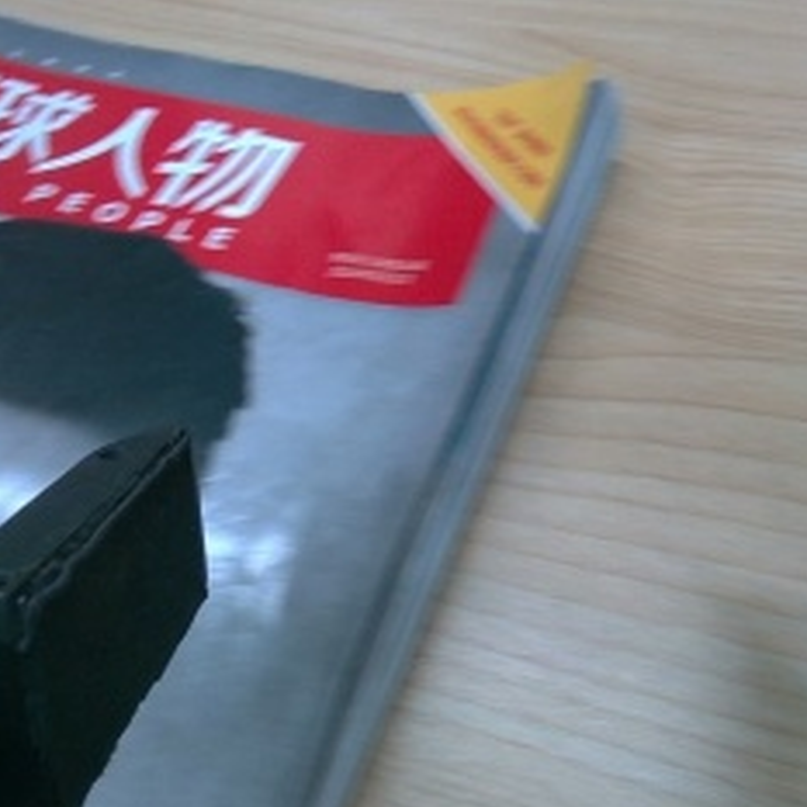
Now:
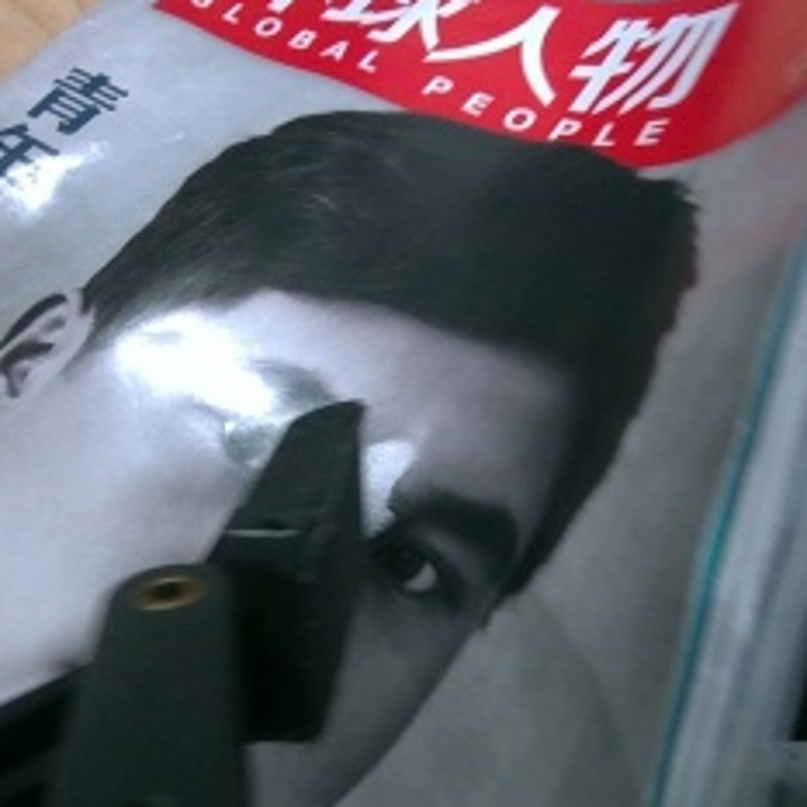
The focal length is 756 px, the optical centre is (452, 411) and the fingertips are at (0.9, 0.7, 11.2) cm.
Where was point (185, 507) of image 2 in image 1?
out of view
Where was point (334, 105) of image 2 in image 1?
out of view
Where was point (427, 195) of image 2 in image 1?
[19, 292]
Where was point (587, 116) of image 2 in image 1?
[165, 208]
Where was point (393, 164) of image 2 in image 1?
out of view
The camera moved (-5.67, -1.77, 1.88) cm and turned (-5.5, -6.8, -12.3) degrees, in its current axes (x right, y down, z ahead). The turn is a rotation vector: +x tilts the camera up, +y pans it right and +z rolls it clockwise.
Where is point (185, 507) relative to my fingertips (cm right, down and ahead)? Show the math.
In image 1: out of view, so can't triangulate
Estimated depth ≈ 9.2 cm
Right of the camera = (x − centre x) × depth ÷ focal length = (185 − 452) × 9.2 ÷ 756 = -3.2 cm
Down from the camera = (y − centre y) × depth ÷ focal length = (507 − 411) × 9.2 ÷ 756 = 1.2 cm
Offset = (right, down, depth) − fingertips = (-3.2, 1.2, 9.2) − (0.9, 0.7, 11.2) = (-4.1, 0.5, -2.0) cm
Would the fingertips close on that exact spot? maybe
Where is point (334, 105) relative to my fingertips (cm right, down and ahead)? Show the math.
In image 1: out of view, so can't triangulate
Estimated depth ≈ 15.1 cm
Right of the camera = (x − centre x) × depth ÷ focal length = (334 − 452) × 15.1 ÷ 756 = -2.4 cm
Down from the camera = (y − centre y) × depth ÷ focal length = (105 − 411) × 15.1 ÷ 756 = -6.1 cm
Offset = (right, down, depth) − fingertips = (-2.4, -6.1, 15.1) − (0.9, 0.7, 11.2) = (-3.3, -6.8, 3.9) cm
Would the fingertips close on that exact spot? no
